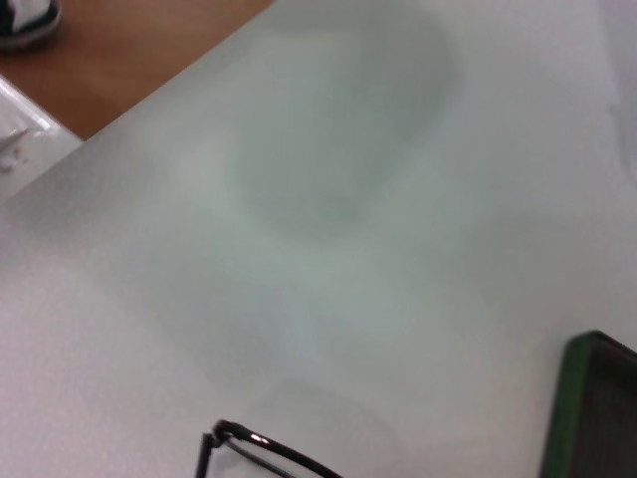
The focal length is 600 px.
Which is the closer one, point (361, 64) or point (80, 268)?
point (80, 268)

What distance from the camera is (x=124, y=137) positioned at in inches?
11.04

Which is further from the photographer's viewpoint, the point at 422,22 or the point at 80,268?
the point at 422,22

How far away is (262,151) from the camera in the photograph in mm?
306

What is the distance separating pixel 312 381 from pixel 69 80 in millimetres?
857

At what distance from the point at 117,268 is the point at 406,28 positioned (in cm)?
22.8

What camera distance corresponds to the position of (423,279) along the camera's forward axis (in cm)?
31.2

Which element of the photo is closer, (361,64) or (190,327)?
(190,327)

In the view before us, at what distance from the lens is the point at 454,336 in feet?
1.001

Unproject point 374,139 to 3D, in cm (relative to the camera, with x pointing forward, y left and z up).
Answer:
(33.4, -2.7, 5.6)

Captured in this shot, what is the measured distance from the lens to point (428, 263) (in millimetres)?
316

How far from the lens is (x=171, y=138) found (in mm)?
289

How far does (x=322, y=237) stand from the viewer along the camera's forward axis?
0.301 meters

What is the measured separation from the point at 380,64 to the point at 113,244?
187mm

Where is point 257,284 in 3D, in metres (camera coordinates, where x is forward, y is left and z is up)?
(0.280, 0.032, -0.020)

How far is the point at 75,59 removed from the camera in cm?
97.9

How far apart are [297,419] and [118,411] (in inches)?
2.90

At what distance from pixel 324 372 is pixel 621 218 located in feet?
0.726

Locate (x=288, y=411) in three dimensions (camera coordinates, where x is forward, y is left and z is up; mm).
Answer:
(263, 16, -75)

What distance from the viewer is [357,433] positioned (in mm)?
270

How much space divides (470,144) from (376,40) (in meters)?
0.084
